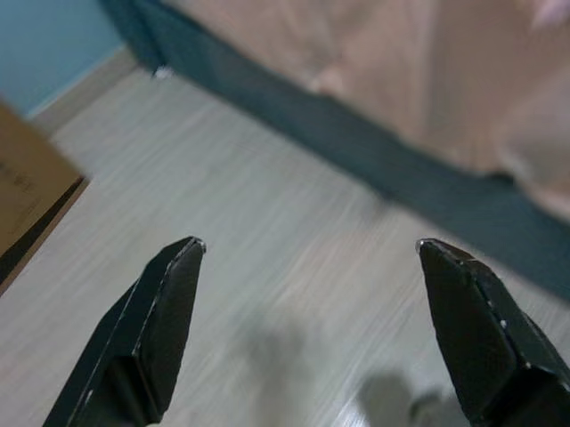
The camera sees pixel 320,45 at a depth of 46.6 cm.
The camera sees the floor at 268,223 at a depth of 72.1 cm.
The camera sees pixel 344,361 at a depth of 57.1 cm.
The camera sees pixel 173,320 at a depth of 8.4 cm.
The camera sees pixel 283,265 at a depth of 67.3 cm.
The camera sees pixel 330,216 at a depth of 71.9 cm.
